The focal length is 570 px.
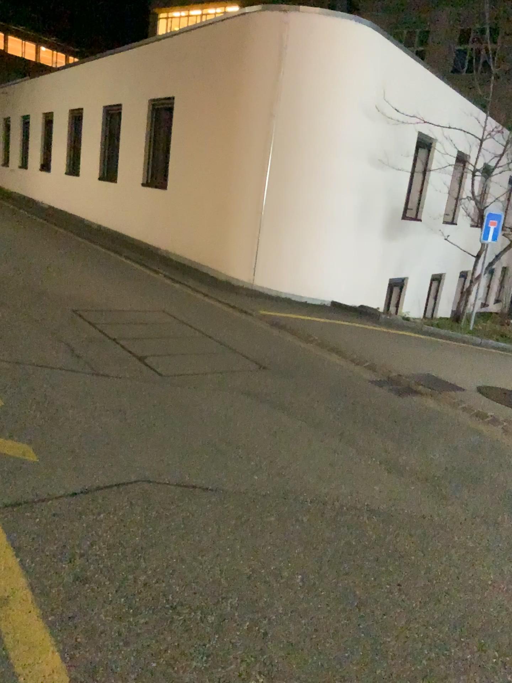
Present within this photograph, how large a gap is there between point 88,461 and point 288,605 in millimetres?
1447

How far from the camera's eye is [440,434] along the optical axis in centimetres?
469

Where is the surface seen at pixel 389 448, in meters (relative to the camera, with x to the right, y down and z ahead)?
(0.99, 0.84, 4.20)

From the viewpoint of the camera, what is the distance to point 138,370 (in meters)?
4.82

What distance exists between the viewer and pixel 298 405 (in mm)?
4730

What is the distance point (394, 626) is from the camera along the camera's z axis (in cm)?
236

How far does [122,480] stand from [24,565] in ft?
2.70

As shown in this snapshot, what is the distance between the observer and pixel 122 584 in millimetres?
2322

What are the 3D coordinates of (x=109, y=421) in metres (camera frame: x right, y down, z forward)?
(-0.97, 0.58, 3.78)

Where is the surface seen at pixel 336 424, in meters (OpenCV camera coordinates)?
(0.64, 0.71, 4.48)

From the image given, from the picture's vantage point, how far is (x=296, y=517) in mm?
3039

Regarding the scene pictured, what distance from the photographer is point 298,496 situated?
3.27m

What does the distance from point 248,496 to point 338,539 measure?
550mm

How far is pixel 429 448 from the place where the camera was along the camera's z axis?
14.2 ft

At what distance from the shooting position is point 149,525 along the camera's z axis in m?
2.74

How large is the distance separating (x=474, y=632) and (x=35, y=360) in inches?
144

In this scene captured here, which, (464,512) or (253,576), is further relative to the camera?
(464,512)

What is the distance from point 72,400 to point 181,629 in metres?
2.21

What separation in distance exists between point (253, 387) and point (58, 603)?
9.65 ft
